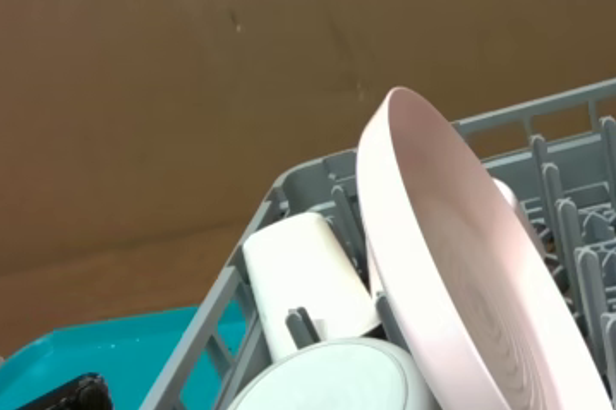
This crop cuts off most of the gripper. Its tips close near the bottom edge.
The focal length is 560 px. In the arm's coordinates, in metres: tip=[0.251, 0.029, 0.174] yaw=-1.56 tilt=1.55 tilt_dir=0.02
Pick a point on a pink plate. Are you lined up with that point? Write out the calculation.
Pink plate: at (495, 323)
Where the gripper would land if lowered vertically: below the image
Offset right in the image: about 0.023 m
Offset up in the image: about 0.137 m
Image right, in the arm's axes = (cos(yaw), sin(yaw)) = (cos(-1.56), sin(-1.56)) = (0.011, -1.000)
Image up, in the arm's axes = (-sin(yaw), cos(yaw)) = (1.000, 0.011)
Move = offset right * image right + offset up * image up = 0.023 * (0.011, -1.000) + 0.137 * (1.000, 0.011) = (0.137, -0.021) m
Target = tip + move = (0.251, 0.029) + (0.137, -0.021) = (0.388, 0.008) m
Distance to move = sqrt(0.137^2 + (-0.021)^2) = 0.139 m
Lined up (within 0.02 m)? 0.139 >= 0.02, so no
